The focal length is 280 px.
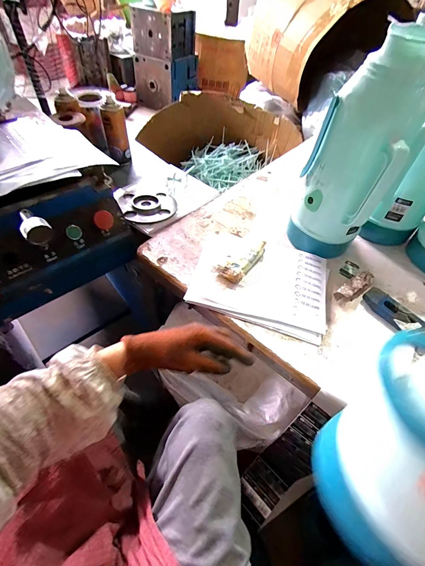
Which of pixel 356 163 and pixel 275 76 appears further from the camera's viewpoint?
pixel 275 76

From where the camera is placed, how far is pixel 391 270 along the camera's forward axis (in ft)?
2.208

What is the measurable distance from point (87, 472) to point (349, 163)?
0.703 m

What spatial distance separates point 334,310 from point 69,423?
48.0cm

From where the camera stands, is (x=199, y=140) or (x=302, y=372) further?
(x=199, y=140)

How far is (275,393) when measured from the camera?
2.070 feet

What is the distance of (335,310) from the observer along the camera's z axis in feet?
1.827

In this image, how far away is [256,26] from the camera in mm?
1429

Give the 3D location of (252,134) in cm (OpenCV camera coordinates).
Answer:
(18.3, -67.9, 128.5)

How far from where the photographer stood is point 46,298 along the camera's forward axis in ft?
1.998

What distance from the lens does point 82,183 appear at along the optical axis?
58.0cm

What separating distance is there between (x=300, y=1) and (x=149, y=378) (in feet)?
5.484

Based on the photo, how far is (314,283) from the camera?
581 mm

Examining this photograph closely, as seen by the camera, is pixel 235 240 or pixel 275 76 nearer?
pixel 235 240

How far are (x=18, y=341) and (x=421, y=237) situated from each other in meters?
1.067

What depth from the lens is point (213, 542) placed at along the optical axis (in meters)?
0.384

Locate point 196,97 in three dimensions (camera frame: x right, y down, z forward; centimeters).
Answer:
(-6.6, -78.3, 118.4)

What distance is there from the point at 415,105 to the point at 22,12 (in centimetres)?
134.9

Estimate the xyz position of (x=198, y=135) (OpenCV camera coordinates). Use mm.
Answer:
(-62, -664, 1267)

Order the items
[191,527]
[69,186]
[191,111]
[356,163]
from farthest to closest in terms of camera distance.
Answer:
[191,111], [69,186], [356,163], [191,527]

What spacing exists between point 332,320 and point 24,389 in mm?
496

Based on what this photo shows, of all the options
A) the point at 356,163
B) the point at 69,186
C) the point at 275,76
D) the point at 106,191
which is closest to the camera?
the point at 356,163

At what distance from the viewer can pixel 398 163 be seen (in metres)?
0.437
